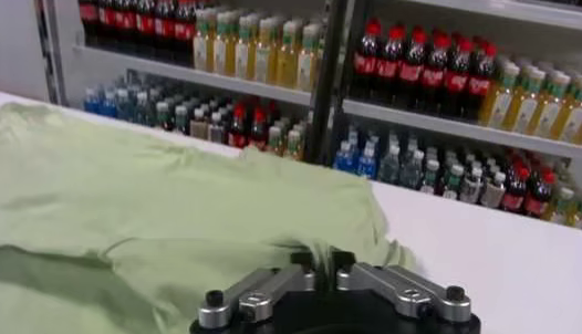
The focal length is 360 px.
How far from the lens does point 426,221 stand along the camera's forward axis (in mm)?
424

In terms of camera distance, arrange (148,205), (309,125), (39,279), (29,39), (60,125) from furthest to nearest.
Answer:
(29,39) > (309,125) > (60,125) > (148,205) > (39,279)

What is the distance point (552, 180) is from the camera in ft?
3.663

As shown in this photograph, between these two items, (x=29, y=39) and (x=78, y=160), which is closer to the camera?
(x=78, y=160)

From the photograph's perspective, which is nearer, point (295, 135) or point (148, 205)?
point (148, 205)

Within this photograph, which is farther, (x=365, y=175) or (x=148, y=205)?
(x=365, y=175)

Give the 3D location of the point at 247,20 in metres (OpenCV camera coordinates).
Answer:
(-0.139, -0.473, 1.191)

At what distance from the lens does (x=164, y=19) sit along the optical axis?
1245 mm

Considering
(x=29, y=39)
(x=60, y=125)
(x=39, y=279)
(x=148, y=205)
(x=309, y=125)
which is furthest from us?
(x=29, y=39)

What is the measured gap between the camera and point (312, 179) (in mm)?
468

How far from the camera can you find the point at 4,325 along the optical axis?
256mm

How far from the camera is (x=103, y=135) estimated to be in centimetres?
49.8

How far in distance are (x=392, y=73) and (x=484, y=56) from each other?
27.3cm

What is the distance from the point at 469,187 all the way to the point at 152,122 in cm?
115.4

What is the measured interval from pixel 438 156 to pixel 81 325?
49.98 inches

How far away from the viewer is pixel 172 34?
1.258 m

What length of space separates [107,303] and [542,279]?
1.334 feet

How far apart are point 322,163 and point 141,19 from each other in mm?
780

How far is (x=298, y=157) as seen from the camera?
1.296 meters

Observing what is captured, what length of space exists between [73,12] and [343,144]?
1.675 meters

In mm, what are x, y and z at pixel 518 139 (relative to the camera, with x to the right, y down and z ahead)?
(691, -83, 1055)

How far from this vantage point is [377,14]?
1.309 m

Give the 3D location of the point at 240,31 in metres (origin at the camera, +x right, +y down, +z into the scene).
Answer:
(-0.162, -0.441, 1.204)
